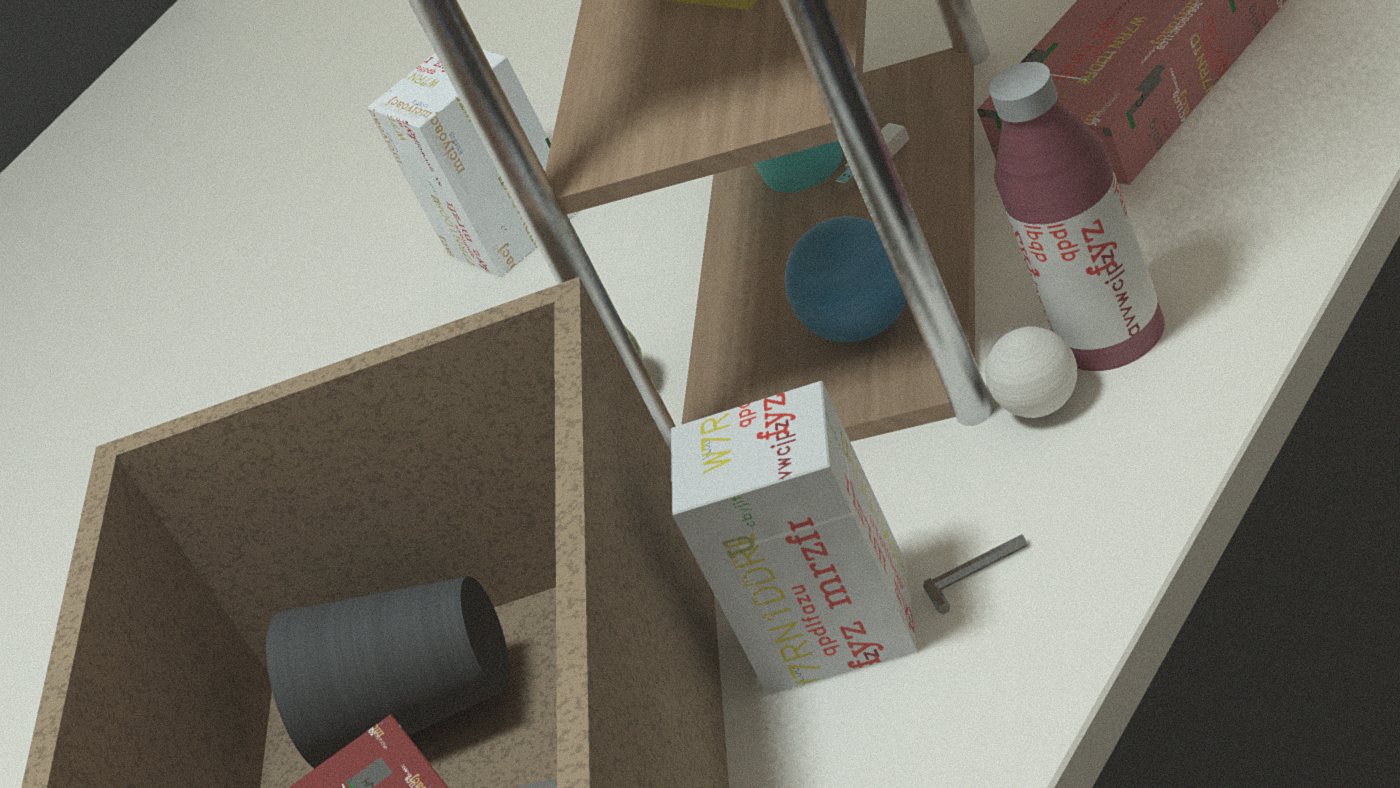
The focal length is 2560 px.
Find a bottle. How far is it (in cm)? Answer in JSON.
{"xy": [1072, 224], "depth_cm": 123.4}
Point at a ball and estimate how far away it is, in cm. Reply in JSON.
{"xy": [843, 281], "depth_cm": 132.3}
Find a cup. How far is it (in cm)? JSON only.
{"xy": [383, 662], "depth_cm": 122.2}
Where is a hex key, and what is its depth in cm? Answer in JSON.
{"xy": [968, 570], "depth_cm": 121.4}
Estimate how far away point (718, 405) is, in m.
1.37
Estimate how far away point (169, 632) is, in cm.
124.7
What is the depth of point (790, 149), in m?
1.21
